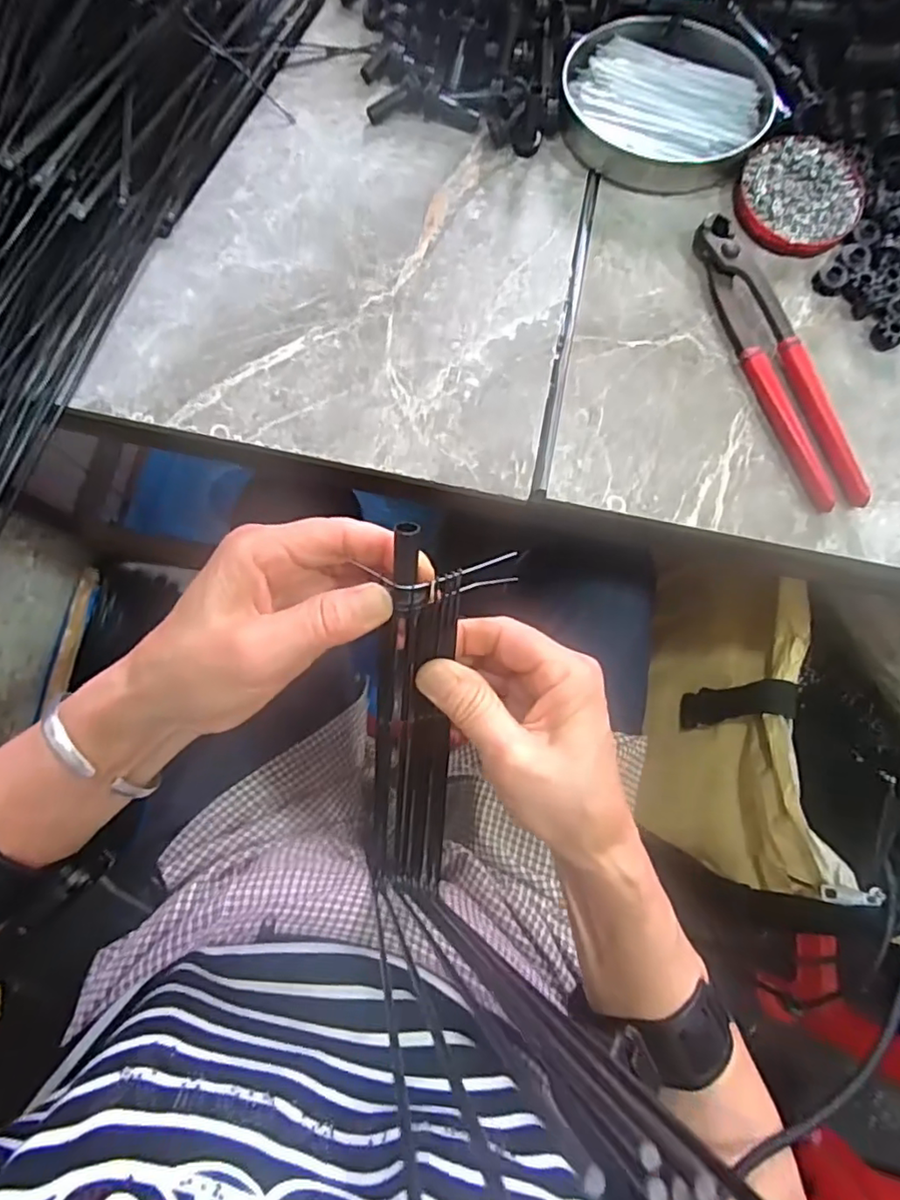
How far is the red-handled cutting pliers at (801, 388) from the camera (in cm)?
37.1
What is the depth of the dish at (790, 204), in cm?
39.5
